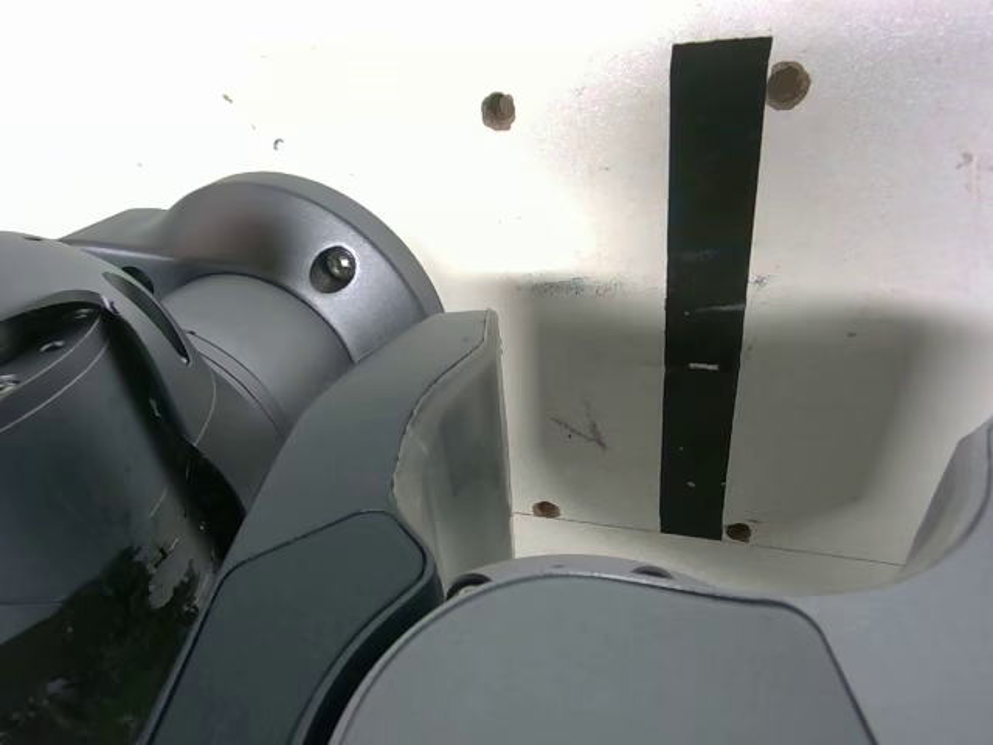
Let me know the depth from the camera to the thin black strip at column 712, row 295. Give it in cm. About 15.7 cm
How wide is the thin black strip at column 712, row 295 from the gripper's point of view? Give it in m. About 0.020 m
